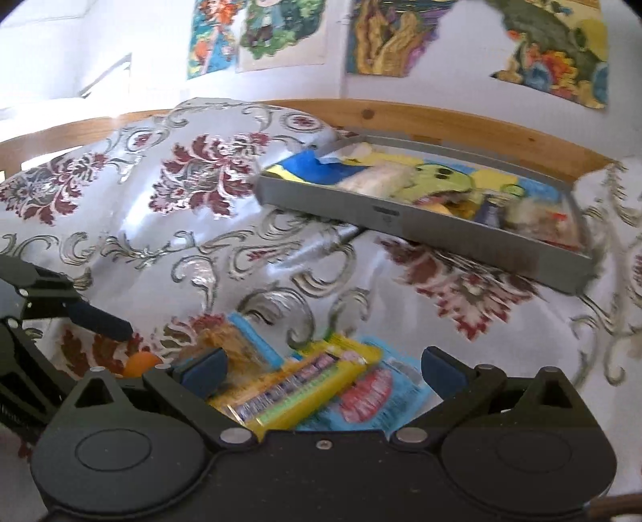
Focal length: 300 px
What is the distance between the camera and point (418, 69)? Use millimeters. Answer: Roughly 439 millimeters.
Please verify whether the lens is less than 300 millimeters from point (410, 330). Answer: yes
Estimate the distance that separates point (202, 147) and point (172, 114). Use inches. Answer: roughly 4.9 inches
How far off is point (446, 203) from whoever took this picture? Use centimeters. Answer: It's roughly 26.5 centimeters from the lens.
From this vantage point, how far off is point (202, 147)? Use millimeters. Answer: 379 millimeters from the camera.
